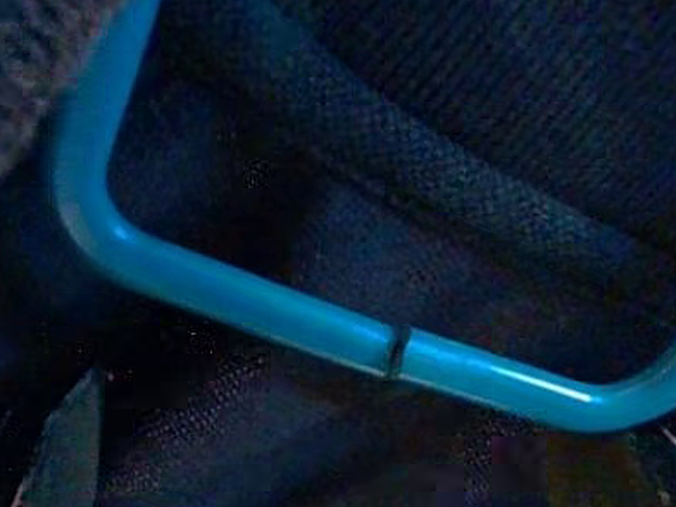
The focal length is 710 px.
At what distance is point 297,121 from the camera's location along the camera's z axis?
73mm

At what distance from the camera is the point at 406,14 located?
0.224 ft

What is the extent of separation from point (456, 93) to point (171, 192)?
3.2cm

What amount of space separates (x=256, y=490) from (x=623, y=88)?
7.4 cm

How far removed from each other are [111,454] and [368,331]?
4.8 cm

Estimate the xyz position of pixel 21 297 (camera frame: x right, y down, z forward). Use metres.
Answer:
(-0.039, 0.005, 0.082)

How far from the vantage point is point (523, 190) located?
79mm

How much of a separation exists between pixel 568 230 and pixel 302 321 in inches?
1.29

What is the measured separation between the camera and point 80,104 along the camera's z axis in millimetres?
60

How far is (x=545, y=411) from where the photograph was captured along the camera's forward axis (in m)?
0.080

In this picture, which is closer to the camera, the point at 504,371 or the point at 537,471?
the point at 504,371

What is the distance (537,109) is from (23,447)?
0.211 feet

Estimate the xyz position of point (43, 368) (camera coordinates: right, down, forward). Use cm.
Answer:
(-3.9, 1.5, 8.8)

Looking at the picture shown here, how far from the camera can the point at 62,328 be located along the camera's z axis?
0.086 metres

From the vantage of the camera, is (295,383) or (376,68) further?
(295,383)

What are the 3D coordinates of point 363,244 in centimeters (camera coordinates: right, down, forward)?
(0.3, -0.1, 8.3)

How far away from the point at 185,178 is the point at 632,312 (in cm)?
5.7

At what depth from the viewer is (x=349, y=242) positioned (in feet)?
0.273

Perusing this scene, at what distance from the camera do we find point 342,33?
0.070 metres

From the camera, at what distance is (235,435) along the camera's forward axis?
0.328ft

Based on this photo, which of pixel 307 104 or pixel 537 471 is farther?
pixel 537 471
